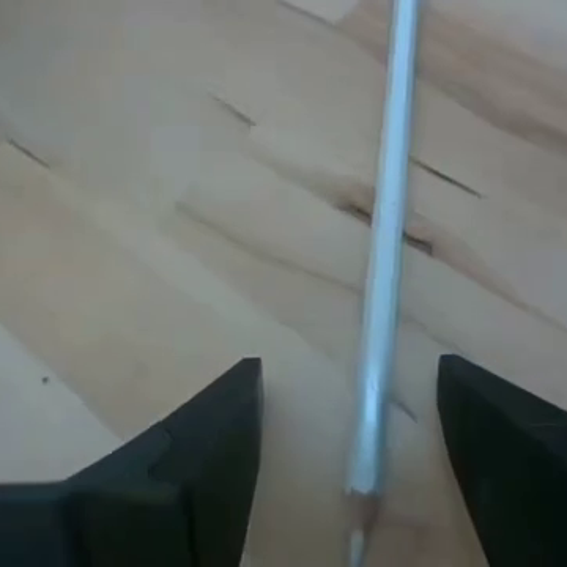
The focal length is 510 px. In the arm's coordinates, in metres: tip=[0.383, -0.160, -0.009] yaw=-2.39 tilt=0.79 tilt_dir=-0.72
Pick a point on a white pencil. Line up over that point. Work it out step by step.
White pencil: at (380, 270)
Where the gripper would land: (352, 377)
Gap right in the image ≈ 0.008 m
Gap up in the image ≈ 0.026 m
Image right, in the arm's axes = (cos(yaw), sin(yaw)) = (cos(-2.39), sin(-2.39)) = (-0.731, -0.683)
Image up, in the arm's axes = (-sin(yaw), cos(yaw)) = (0.683, -0.731)
Move = gap right * image right + gap up * image up = 0.008 * (-0.731, -0.683) + 0.026 * (0.683, -0.731) = (0.012, -0.024) m
Target = tip + move = (0.383, -0.160) + (0.012, -0.024) = (0.395, -0.184) m
Length of the move = sqrt(0.012^2 + (-0.024)^2) = 0.027 m
Lined up before moving (within 0.02 m)? 0.027 >= 0.02, so no
